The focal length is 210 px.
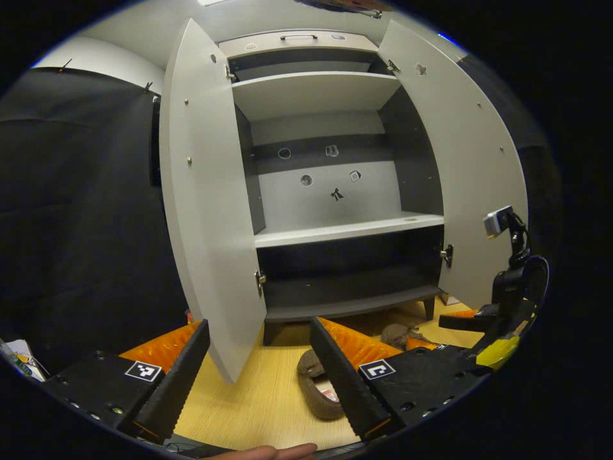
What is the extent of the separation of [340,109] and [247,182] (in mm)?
464

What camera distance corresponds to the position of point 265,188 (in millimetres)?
640

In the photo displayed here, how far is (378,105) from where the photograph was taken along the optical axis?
0.563 m

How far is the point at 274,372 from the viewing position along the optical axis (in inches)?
13.40

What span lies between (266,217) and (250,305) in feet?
1.256

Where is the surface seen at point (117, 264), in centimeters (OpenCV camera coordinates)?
(-70.9, 15.1, 51.6)

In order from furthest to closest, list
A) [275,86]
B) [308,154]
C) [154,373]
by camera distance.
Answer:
1. [308,154]
2. [275,86]
3. [154,373]

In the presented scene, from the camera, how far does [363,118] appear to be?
61.4 cm

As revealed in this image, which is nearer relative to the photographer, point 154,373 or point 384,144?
point 154,373

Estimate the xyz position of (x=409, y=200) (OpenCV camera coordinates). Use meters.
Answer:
(0.337, -0.104, 0.593)

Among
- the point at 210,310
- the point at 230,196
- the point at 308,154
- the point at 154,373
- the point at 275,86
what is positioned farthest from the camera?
the point at 308,154

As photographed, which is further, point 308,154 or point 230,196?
point 308,154

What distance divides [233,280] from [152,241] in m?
0.684

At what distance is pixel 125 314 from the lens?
502 millimetres

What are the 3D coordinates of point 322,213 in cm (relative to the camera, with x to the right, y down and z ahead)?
(5.4, -6.2, 66.0)

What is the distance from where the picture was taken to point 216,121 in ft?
0.880

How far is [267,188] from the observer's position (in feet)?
2.102

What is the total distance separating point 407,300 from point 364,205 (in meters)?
0.370

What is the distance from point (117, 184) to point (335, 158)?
843 millimetres

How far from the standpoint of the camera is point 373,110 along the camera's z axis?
60.9 cm

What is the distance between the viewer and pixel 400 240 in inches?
27.26

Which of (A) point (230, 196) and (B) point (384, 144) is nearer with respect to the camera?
(A) point (230, 196)

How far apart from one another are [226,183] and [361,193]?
476 millimetres
